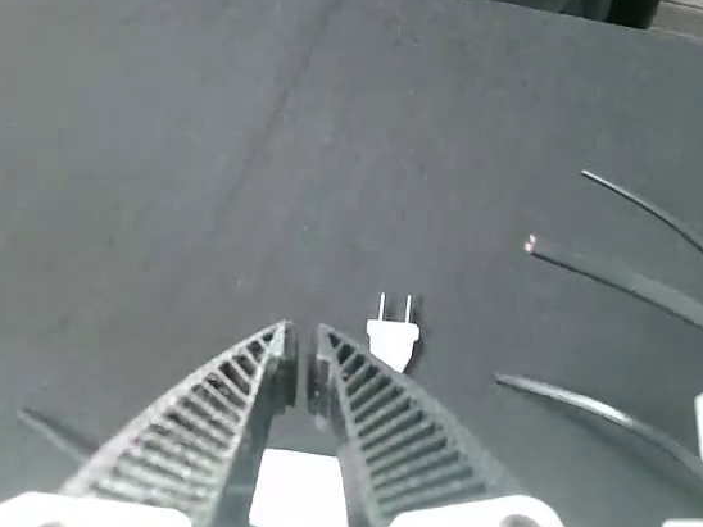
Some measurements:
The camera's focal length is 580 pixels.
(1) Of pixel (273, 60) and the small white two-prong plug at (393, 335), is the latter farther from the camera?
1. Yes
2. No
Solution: 2
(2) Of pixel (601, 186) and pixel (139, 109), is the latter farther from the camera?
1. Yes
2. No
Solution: 1
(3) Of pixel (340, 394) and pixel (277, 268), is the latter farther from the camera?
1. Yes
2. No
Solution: 1
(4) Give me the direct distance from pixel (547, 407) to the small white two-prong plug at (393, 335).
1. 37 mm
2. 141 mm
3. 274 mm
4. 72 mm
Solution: 4
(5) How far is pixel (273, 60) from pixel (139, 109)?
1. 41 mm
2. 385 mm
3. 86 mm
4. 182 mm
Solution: 3
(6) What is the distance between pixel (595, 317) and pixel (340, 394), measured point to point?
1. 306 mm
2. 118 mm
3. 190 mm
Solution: 3
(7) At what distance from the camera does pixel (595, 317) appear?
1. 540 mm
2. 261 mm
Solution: 2
